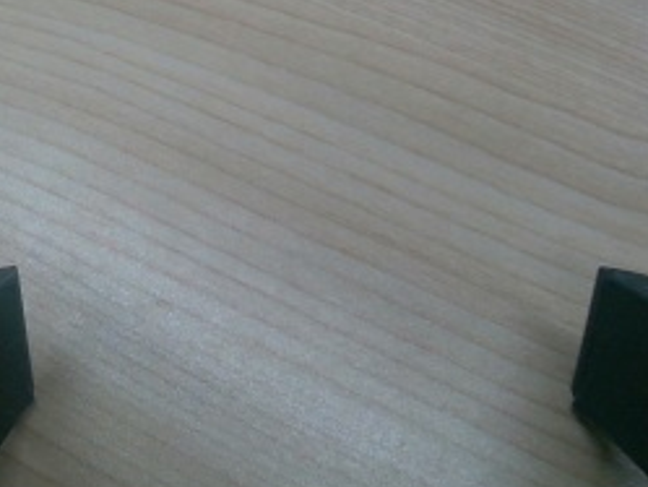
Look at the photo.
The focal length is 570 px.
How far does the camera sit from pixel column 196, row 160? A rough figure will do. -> It's about 5 in away.
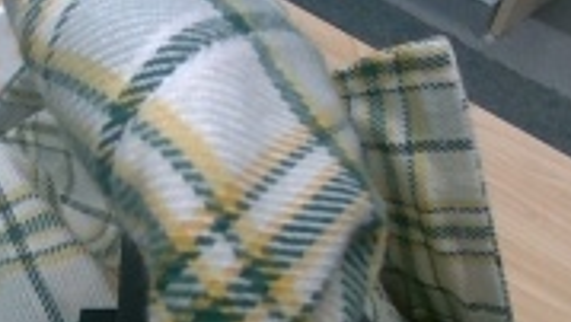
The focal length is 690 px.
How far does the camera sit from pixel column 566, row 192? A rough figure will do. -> It's about 17 in away.
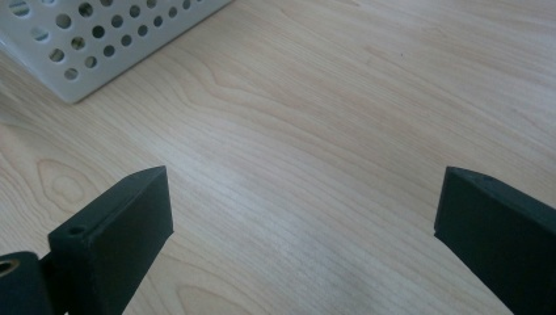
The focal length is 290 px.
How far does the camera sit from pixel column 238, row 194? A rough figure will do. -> It's about 7 in away.
